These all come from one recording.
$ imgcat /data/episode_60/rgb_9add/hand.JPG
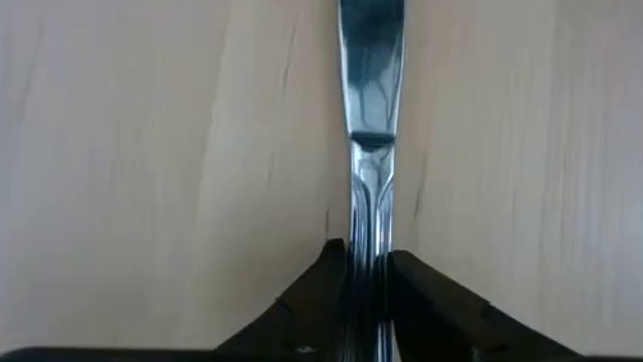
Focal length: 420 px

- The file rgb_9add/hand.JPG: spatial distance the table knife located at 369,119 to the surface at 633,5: 71 mm
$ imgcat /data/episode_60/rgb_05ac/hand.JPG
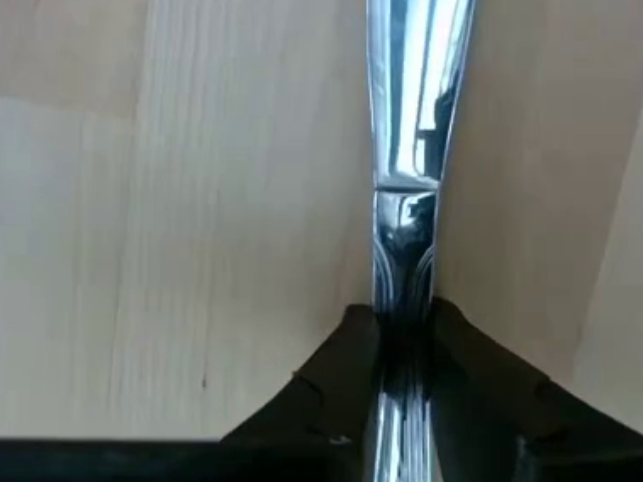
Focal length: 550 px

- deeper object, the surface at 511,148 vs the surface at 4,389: the surface at 4,389
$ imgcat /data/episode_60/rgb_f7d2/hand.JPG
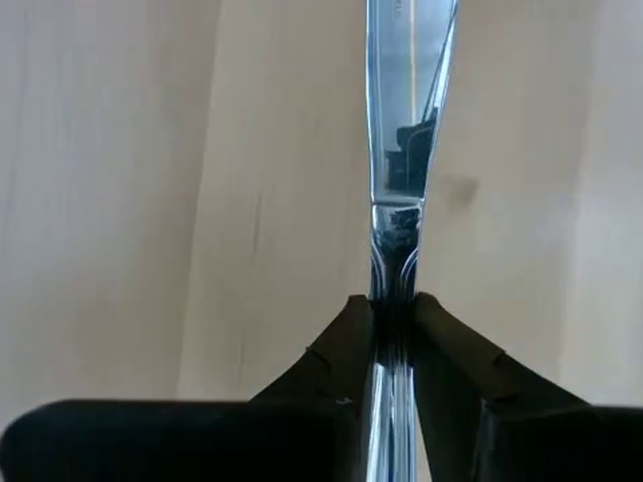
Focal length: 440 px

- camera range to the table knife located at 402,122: 90 mm
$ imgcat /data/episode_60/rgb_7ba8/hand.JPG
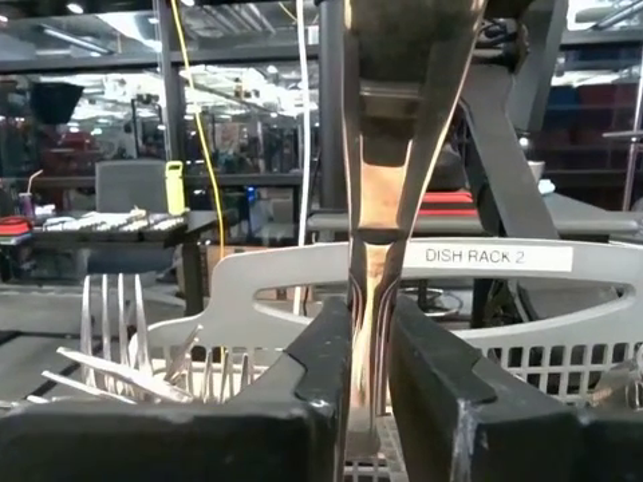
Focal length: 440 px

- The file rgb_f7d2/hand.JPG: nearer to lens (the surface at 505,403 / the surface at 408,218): the surface at 505,403
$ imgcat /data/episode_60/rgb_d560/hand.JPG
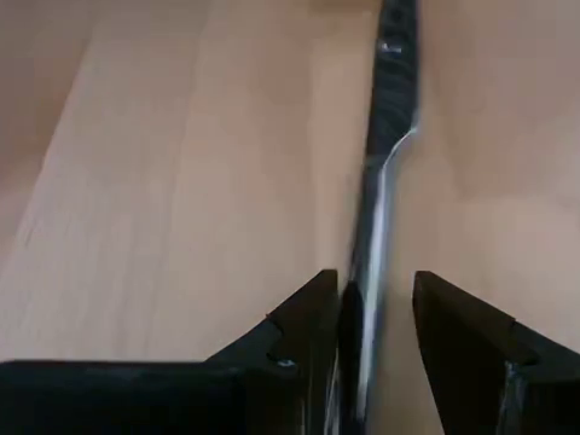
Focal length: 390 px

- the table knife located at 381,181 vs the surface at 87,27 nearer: the table knife located at 381,181
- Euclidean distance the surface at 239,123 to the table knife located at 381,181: 58 mm
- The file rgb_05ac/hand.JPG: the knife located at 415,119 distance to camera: 79 mm
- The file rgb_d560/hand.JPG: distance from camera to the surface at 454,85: 149 mm
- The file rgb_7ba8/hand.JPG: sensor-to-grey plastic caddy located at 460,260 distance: 218 mm
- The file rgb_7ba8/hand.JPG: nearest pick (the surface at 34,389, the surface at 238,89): the surface at 34,389
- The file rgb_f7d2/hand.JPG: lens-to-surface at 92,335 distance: 120 mm
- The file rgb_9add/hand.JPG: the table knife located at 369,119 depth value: 94 mm
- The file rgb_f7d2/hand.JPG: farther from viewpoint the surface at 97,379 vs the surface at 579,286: the surface at 579,286
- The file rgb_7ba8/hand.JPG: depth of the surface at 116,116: 3327 mm
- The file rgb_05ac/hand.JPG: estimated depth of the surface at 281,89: 86 mm
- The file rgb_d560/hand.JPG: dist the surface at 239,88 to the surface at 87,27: 81 mm
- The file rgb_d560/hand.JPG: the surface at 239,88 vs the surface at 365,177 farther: the surface at 239,88
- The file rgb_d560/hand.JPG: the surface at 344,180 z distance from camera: 130 mm
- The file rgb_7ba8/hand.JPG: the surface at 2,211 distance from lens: 1795 mm
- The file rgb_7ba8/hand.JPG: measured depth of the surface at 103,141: 3362 mm
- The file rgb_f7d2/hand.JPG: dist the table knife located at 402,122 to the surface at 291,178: 52 mm
